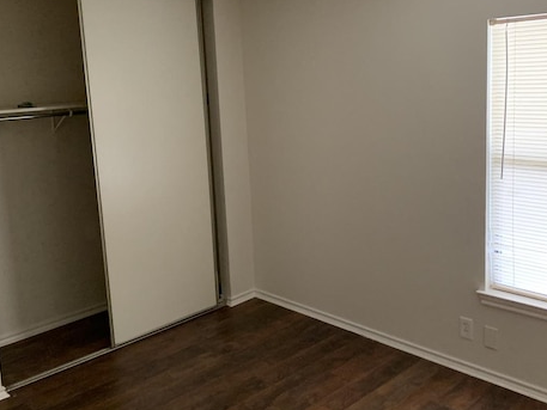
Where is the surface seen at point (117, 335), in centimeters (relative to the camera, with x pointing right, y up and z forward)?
(-100, -84, 396)

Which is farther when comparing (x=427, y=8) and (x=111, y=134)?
(x=111, y=134)

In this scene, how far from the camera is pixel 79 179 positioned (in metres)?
4.36

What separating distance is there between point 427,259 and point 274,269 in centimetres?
136

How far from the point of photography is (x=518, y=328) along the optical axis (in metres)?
3.14

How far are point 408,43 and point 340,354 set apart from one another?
1.88 metres

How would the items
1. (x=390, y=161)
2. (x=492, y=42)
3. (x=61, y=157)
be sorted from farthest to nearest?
(x=61, y=157) > (x=390, y=161) > (x=492, y=42)

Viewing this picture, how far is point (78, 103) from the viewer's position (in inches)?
166

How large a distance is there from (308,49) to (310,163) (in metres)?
0.74

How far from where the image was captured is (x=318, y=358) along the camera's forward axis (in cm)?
370

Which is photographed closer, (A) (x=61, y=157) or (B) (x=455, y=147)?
(B) (x=455, y=147)

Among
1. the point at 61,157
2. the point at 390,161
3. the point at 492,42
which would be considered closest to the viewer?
the point at 492,42

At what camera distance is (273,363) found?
144 inches

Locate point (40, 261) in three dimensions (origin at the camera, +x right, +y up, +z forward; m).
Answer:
(-1.62, -0.39, 4.23)

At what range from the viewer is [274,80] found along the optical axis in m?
4.14

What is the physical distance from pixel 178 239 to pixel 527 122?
7.81 ft

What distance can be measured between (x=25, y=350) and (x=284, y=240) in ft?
6.10

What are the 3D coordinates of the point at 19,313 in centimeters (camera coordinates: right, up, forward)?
(-172, -74, 416)

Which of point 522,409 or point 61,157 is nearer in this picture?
point 522,409

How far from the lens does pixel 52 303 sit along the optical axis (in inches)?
170

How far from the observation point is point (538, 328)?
10.0 ft

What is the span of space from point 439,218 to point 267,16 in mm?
1812

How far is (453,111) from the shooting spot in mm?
3184
